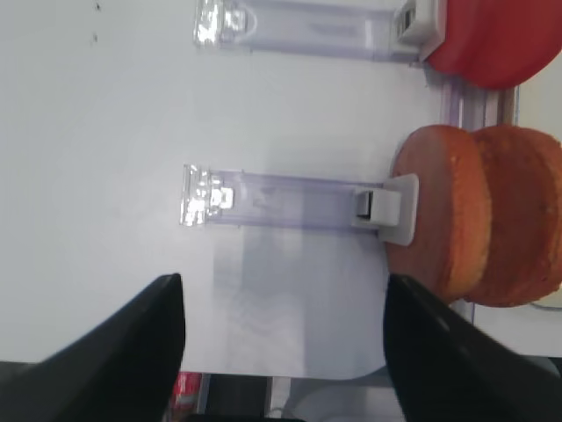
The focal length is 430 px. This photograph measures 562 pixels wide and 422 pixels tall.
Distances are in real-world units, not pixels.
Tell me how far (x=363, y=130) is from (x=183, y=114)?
0.116 metres

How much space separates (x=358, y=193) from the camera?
0.262 meters

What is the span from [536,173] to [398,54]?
0.123 meters

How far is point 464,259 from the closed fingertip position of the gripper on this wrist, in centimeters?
9.7

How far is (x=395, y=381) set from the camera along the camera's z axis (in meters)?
0.110

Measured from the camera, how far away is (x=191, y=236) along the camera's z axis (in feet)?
0.883

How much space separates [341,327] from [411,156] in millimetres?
118

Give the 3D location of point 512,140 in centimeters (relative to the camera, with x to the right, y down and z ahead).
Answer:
(11.2, -2.5, 21.2)

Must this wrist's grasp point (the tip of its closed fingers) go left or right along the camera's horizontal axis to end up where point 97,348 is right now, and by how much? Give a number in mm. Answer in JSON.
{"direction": "left", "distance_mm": 35}

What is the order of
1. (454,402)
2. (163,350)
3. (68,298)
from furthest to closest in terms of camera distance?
(68,298), (163,350), (454,402)

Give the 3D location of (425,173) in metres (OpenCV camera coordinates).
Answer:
(0.071, -0.009, 0.212)

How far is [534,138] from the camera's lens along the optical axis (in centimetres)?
20.5

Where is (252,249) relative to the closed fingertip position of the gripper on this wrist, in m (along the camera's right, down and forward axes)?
(-0.020, 0.009, 0.150)

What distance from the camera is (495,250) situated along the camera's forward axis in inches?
8.54

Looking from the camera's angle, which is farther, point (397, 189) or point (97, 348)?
point (397, 189)

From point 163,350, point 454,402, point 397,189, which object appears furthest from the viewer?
point 397,189

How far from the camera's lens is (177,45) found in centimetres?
27.4

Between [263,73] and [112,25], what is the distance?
3.88 inches

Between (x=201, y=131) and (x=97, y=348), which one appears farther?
(x=201, y=131)

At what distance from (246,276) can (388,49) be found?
17.3cm

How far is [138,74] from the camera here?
27.1 cm

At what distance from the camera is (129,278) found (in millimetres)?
266

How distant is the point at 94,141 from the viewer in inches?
10.52

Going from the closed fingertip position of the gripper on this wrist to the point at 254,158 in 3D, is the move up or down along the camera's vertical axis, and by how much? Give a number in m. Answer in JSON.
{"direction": "up", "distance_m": 0.049}

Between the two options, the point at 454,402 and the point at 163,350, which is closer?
the point at 454,402

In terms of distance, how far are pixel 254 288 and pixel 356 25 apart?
18.3 cm

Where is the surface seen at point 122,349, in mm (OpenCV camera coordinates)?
(-29, 29, 79)
